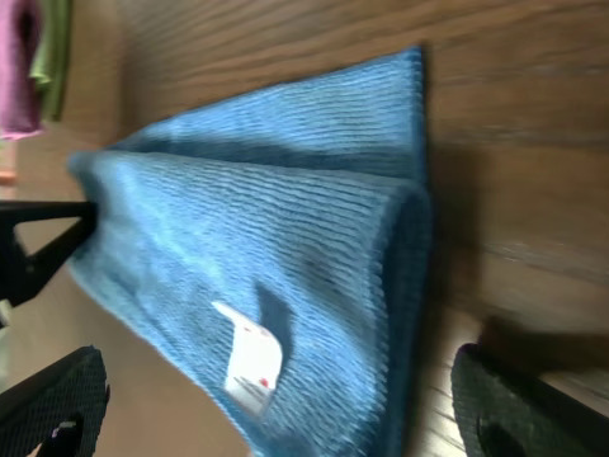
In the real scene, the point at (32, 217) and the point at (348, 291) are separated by 25 cm, point to point.
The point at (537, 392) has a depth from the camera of 7 cm.
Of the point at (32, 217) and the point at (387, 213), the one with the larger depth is the point at (32, 217).
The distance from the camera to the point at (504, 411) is 7 cm.
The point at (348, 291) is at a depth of 10 cm.
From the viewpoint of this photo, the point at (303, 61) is 14 cm away.
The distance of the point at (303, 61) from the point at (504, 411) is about 12 cm.
